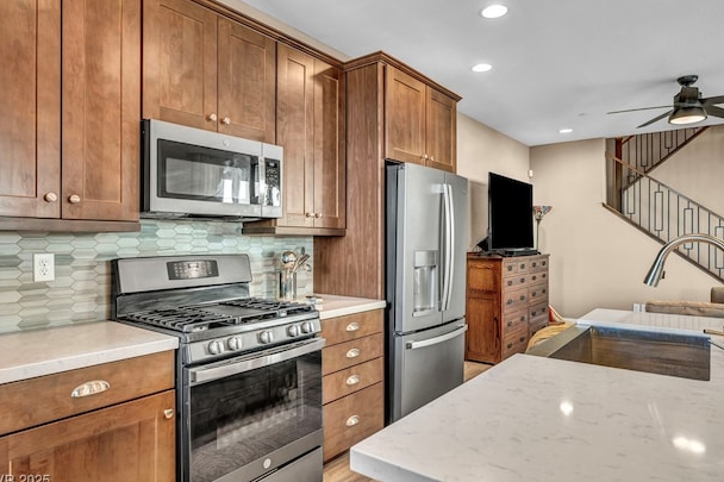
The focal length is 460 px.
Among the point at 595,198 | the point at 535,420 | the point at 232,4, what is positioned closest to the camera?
the point at 535,420

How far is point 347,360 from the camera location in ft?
8.62

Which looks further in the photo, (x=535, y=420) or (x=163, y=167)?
(x=163, y=167)

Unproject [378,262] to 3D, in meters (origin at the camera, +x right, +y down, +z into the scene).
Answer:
(0.10, 0.14, 2.91)

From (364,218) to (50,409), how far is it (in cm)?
194

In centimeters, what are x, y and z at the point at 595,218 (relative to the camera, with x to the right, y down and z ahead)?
(327, -32, 639)

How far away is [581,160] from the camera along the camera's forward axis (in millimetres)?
6489

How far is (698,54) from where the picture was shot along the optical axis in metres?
3.43

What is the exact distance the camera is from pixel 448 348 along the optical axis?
10.7 feet

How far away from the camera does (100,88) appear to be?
1.89 m

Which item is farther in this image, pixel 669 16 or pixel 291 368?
pixel 669 16

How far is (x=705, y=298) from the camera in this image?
566 centimetres

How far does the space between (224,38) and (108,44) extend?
0.61 metres

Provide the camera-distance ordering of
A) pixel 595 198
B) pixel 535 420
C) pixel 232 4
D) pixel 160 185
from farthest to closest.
pixel 595 198
pixel 232 4
pixel 160 185
pixel 535 420

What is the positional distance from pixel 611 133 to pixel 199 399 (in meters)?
6.12

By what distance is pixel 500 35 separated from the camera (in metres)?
3.14

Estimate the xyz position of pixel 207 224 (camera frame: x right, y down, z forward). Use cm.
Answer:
(-87, -9, 258)

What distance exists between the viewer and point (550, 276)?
678 cm

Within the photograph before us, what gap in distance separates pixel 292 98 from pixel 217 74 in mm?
513

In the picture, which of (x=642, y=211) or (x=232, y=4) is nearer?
(x=232, y=4)

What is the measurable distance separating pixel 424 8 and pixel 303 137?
3.54ft

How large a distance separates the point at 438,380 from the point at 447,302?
1.76ft

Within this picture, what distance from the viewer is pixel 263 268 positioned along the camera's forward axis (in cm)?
290
